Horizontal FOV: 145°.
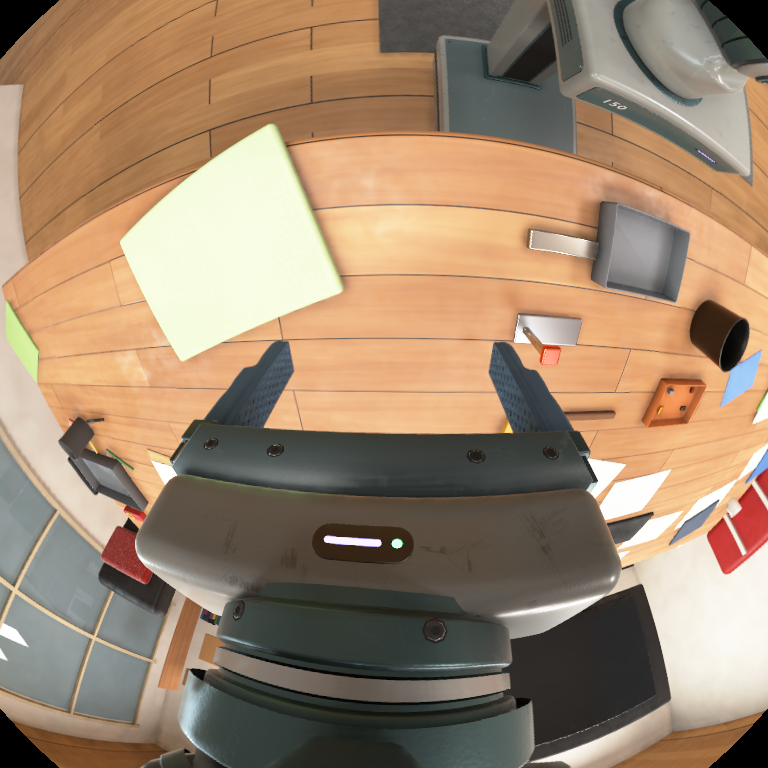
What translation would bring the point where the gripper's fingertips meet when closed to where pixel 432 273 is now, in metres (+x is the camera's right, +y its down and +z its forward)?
(0.065, -0.140, 0.239)

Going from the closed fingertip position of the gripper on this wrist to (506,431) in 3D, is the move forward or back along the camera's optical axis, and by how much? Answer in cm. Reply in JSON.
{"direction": "forward", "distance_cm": 36.5}

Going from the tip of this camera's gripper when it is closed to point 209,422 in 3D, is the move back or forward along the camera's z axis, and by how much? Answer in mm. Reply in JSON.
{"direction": "back", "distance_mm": 67}

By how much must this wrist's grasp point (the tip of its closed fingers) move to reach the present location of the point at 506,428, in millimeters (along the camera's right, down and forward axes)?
(223, 98, 363)

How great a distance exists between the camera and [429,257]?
0.39m

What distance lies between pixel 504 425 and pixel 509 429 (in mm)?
13

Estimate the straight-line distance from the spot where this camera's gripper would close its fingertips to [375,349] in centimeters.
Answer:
31.4

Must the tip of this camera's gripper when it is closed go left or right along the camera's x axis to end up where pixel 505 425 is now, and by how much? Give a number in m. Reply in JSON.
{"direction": "right", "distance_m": 0.223}

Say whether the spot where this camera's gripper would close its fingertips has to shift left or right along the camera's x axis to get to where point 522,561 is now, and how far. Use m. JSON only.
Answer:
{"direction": "right", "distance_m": 0.022}

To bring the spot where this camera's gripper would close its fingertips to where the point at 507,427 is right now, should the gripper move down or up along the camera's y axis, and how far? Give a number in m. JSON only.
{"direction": "down", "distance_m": 0.095}

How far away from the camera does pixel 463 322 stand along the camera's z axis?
44.0 cm

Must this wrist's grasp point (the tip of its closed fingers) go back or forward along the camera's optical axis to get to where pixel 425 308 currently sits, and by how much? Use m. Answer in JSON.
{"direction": "forward", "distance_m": 0.269}

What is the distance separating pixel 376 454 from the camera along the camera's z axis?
7.2cm

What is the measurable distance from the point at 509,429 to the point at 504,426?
1.2 cm

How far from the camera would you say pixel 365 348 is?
0.47 m

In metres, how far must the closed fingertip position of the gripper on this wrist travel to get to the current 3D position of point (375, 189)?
0.30

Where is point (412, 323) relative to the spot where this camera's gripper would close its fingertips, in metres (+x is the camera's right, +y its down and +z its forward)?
(0.039, -0.075, 0.283)

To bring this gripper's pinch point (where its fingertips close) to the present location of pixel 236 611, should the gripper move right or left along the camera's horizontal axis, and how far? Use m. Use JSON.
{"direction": "left", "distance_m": 0.028}

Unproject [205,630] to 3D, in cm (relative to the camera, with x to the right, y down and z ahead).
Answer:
(-231.8, 320.2, 251.4)

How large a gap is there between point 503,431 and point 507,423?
2.2 centimetres
